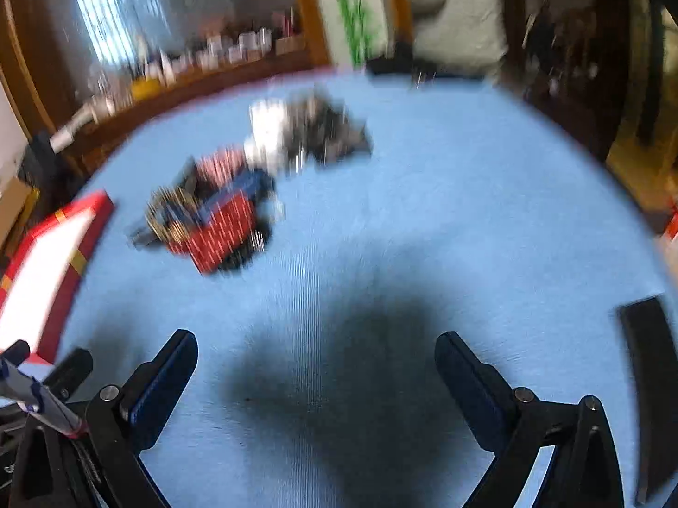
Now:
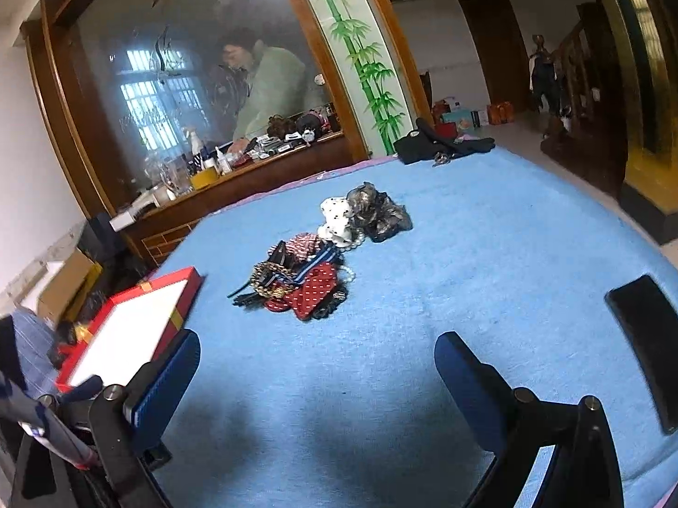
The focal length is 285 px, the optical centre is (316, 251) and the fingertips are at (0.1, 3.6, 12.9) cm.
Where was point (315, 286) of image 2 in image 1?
[224, 228]
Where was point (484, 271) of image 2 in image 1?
[465, 236]
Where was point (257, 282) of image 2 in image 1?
[154, 217]
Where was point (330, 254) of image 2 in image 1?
[251, 182]
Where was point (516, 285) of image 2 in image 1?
[507, 267]
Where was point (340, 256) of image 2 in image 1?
[268, 186]
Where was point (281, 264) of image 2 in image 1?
[192, 191]
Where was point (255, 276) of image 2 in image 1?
[152, 208]
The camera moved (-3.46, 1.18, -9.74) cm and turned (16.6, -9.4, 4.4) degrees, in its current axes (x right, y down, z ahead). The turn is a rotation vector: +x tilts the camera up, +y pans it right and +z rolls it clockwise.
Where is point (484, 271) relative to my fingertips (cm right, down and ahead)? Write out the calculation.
In image 1: (465, 236)
Lens distortion: too large to triangulate
Depth ≈ 28.0 cm
Right of the camera ≈ 18.8 cm
Down from the camera ≈ 2.3 cm
From the fingertips = (right, down, depth) - fingertips = (18.8, 2.3, 28.0) - (0.1, 3.6, 12.9) = (18.7, -1.3, 15.1) cm
If I closed now, would that point be between the fingertips? no
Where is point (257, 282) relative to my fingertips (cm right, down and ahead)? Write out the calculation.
In image 1: (154, 217)
Lens distortion: too large to triangulate
Depth ≈ 35.0 cm
Right of the camera ≈ -7.4 cm
Down from the camera ≈ 4.0 cm
From the fingertips = (right, down, depth) - fingertips = (-7.4, 4.0, 35.0) - (0.1, 3.6, 12.9) = (-7.5, 0.4, 22.1) cm
If I closed now, would that point be between the fingertips? no
